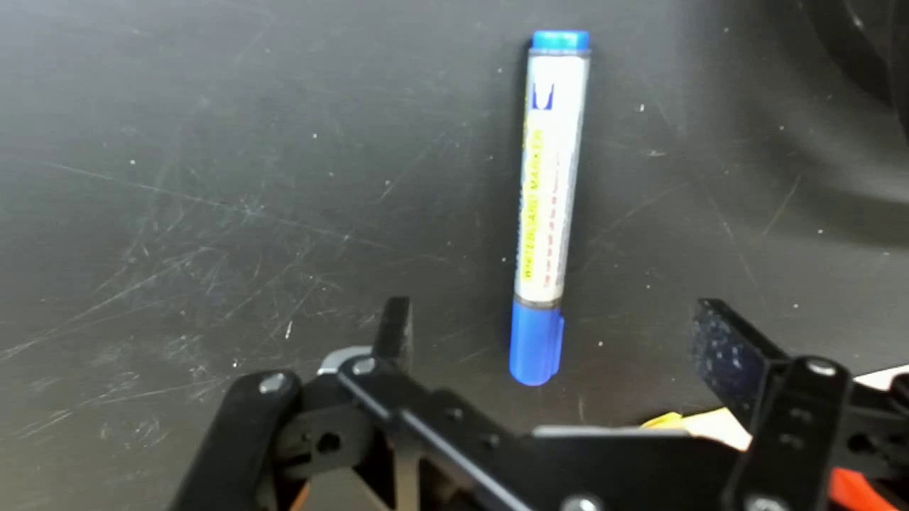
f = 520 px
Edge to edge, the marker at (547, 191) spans 1.8 centimeters.
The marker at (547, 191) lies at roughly 17.0 centimeters from the camera.
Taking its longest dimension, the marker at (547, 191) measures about 12.8 centimeters.
